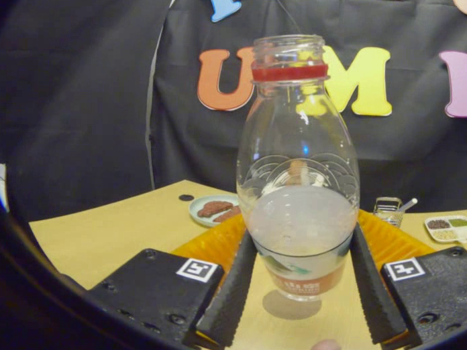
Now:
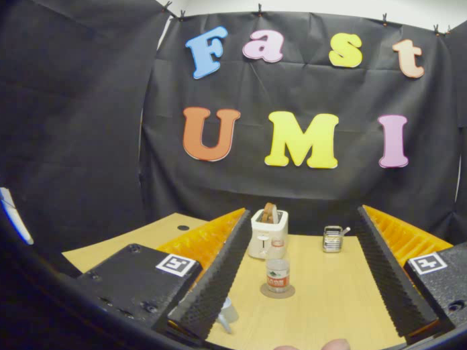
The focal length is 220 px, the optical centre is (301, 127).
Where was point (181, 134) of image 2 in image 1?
[196, 82]
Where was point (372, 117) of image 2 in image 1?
[432, 54]
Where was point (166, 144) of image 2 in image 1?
[178, 95]
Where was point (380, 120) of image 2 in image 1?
[442, 56]
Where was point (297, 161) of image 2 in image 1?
[339, 106]
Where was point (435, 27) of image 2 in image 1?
out of view
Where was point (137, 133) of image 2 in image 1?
[147, 89]
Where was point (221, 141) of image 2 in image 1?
[241, 85]
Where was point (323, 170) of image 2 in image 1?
[374, 118]
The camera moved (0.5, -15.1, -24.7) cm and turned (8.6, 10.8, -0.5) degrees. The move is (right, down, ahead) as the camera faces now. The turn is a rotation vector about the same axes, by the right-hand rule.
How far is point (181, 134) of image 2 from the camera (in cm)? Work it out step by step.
Same point in image 1: (196, 82)
Lens distortion: too large to triangulate
Depth by eye ≈ 110.5 cm
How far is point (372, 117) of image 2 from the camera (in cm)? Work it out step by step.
Same point in image 1: (432, 54)
Lens distortion: too large to triangulate
Depth by eye ≈ 106.4 cm
